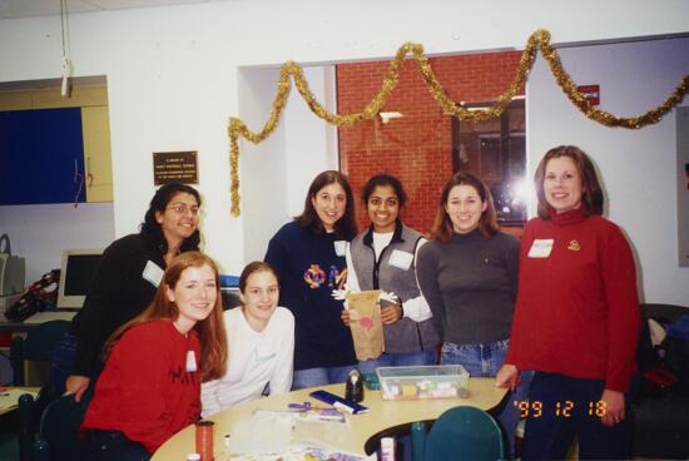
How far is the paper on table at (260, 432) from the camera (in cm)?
206.4
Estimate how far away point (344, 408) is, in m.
2.389
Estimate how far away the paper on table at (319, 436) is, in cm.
211.7
